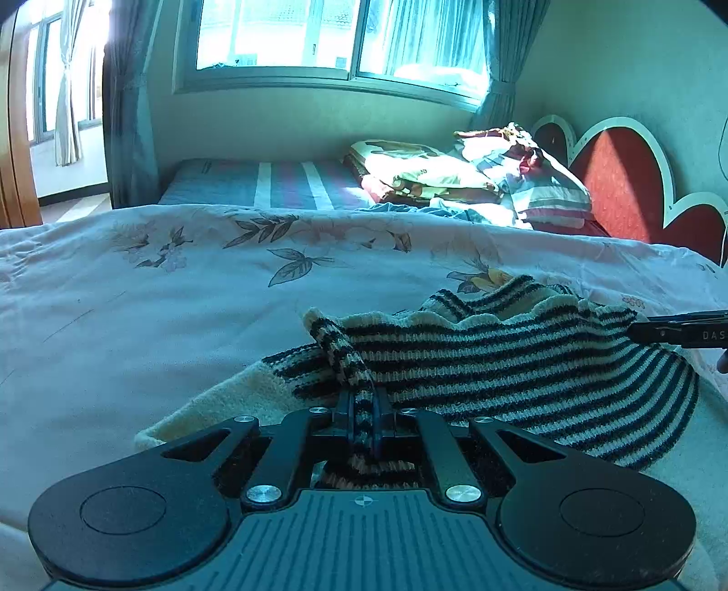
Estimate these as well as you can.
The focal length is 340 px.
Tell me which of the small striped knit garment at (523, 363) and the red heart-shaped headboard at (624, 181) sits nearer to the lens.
the small striped knit garment
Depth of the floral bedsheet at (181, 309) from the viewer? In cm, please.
20.1 centimeters
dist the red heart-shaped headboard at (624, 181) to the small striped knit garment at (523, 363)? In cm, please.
170.5 centimeters
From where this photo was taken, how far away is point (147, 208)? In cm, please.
28.1 centimeters
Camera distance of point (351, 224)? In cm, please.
30.3 centimeters
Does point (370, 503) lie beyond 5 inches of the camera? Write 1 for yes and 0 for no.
0
